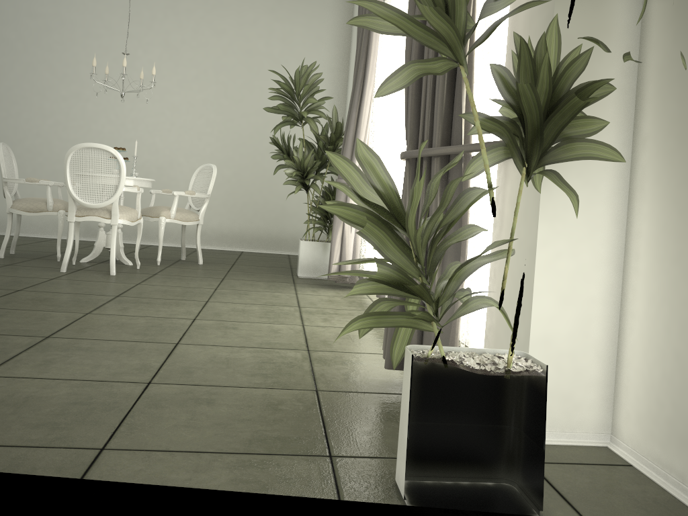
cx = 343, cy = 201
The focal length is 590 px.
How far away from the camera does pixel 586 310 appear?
6.32 feet

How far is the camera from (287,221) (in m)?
8.19

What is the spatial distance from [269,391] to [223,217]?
6082mm

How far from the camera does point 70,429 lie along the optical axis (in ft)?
5.60

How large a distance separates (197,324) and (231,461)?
1.72 meters

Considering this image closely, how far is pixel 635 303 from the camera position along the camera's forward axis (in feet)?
6.11

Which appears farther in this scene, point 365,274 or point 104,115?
point 104,115

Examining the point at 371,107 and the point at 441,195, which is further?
the point at 371,107

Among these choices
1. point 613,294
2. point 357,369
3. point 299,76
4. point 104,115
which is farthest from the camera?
point 104,115

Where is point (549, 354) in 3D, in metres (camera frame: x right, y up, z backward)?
(0.66, -0.49, -1.91)

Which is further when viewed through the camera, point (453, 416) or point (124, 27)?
point (124, 27)

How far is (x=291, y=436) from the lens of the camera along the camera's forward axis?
5.85 ft

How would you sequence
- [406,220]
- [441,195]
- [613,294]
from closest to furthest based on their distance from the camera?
[406,220] → [613,294] → [441,195]

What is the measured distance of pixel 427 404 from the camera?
5.12 feet

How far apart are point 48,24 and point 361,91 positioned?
5.33 m

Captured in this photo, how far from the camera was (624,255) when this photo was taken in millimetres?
1939

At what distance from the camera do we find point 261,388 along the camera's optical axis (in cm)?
222

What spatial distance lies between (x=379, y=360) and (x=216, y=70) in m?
6.20

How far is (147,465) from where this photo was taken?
1521 millimetres

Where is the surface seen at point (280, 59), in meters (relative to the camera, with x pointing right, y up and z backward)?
(-0.88, 1.97, -8.18)

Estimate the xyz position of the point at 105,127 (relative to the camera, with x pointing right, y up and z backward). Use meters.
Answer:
(-3.18, 1.00, -7.92)

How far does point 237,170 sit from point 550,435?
6668 millimetres

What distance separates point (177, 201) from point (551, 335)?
181 inches
